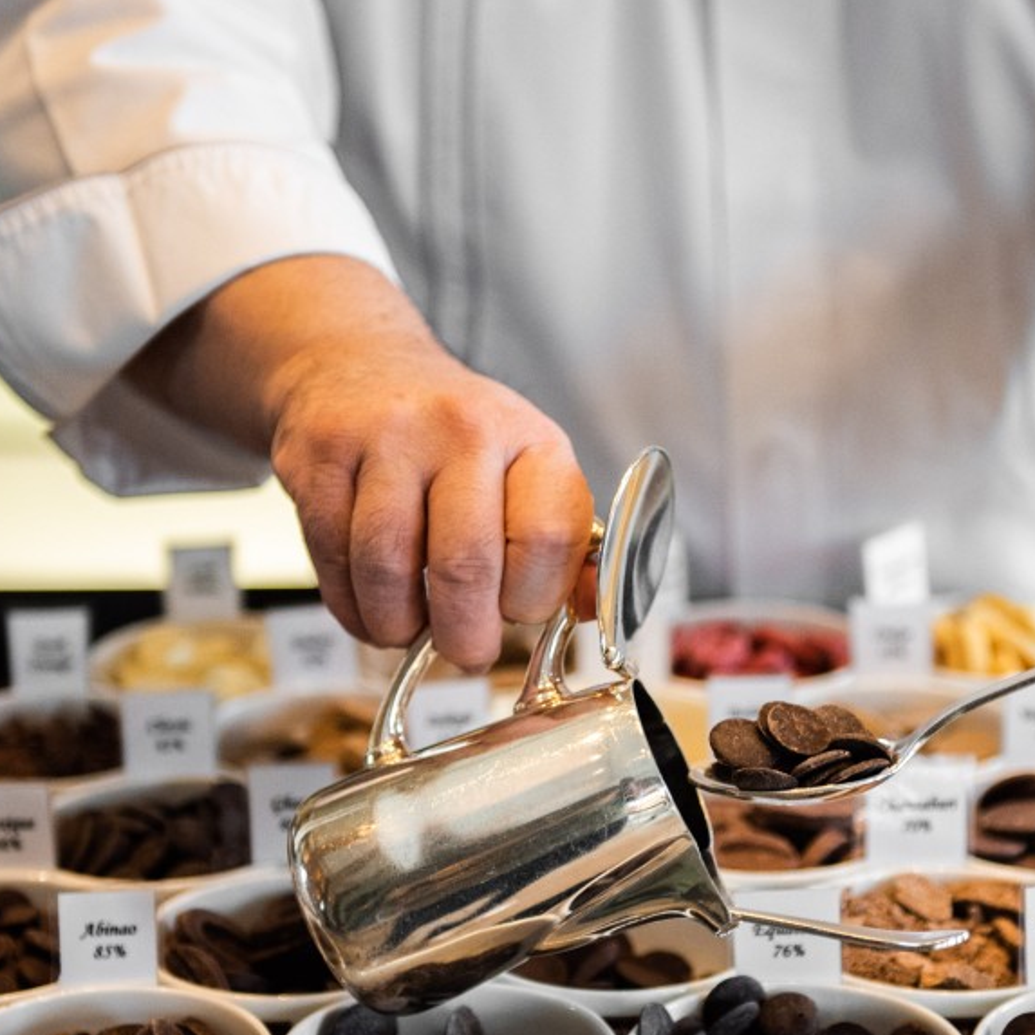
In this image, the depth of the silver pitcher located at column 522, row 813 is roughly 2.8 feet.
In this image, the depth of the surface at column 611, row 20 is roughly 4.2 feet.
In this image, the depth of the surface at column 436, row 425 is roughly 3.0 feet.
In this image, the depth of the surface at column 811, row 457 is roughly 4.5 feet.
In this image, the depth of the surface at column 972, row 203 is roughly 4.3 feet.
Straight-line distance, the silver pitcher located at column 522, row 813 to the surface at column 972, row 203: 1.7 feet.
A straight line from the surface at column 611, row 20 to the surface at column 436, row 425 would be 1.3 feet long.
